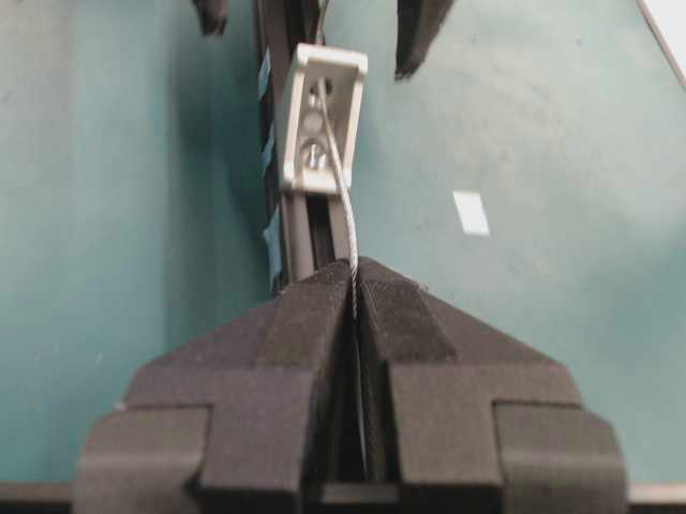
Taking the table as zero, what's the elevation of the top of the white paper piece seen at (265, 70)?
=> approximately 0.033 m
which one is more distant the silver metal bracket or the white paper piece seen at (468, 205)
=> the white paper piece
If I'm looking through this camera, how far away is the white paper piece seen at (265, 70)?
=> approximately 0.211 m
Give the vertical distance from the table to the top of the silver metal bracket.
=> approximately 0.063 m
